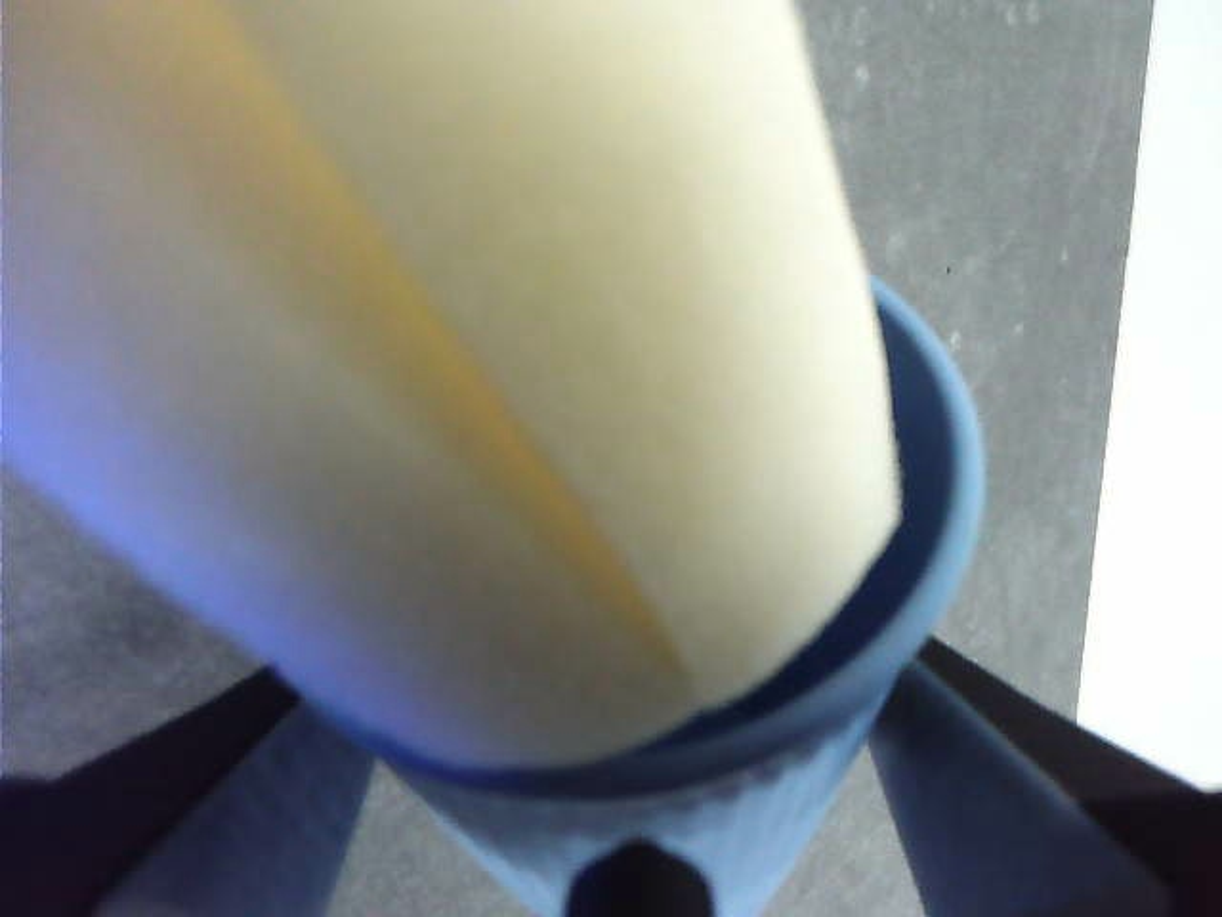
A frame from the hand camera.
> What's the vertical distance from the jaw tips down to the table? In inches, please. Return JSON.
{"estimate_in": 4}
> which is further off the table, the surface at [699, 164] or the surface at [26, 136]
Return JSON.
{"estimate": "surface at [699, 164]"}
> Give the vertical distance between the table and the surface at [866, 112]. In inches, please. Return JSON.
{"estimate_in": 0}
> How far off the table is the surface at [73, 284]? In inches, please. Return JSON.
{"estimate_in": 4}
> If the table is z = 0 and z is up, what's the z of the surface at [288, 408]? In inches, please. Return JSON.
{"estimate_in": 5}
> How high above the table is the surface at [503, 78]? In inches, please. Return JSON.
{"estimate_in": 5}
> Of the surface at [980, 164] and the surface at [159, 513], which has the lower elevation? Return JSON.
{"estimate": "surface at [980, 164]"}
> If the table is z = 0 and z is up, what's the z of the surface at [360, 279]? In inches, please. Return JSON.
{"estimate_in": 5}
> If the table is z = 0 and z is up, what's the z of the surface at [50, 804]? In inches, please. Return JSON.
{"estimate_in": 5}
